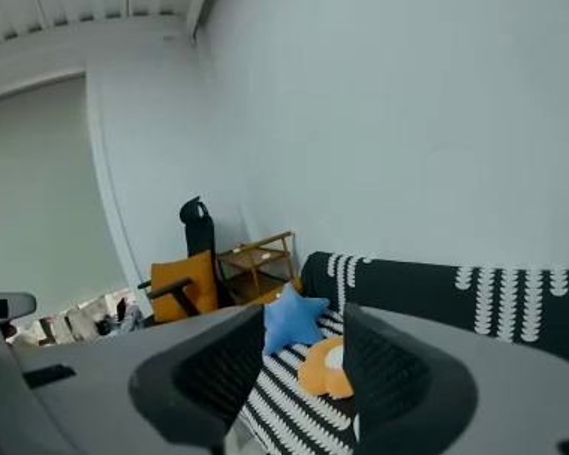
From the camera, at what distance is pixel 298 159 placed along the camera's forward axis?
1066 mm

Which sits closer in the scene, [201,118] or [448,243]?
[448,243]

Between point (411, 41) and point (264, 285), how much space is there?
1.513 m

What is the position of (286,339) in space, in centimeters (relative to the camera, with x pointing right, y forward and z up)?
(0.5, 88.7, -45.0)

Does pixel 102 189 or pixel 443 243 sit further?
pixel 102 189

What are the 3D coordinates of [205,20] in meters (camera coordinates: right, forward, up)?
(-0.739, 1.453, 1.774)

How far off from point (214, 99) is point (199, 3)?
0.826 meters

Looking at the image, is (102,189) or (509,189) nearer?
(509,189)

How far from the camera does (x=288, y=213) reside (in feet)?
4.313

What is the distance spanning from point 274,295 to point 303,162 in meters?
0.669

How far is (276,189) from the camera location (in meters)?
1.331

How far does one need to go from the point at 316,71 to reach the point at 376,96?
313 mm

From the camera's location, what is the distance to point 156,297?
1048mm

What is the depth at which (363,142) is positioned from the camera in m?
0.733

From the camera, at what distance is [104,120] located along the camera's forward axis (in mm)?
1367

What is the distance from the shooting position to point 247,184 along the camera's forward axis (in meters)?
1.653

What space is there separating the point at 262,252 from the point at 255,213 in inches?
13.31

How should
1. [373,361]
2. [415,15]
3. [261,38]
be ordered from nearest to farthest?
[373,361] → [415,15] → [261,38]

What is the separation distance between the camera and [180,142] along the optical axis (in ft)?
5.390

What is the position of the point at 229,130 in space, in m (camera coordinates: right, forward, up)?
(-0.431, 1.624, 0.731)

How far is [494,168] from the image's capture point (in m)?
0.417

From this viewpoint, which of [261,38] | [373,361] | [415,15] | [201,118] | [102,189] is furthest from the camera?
[201,118]

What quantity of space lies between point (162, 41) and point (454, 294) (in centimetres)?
259.1
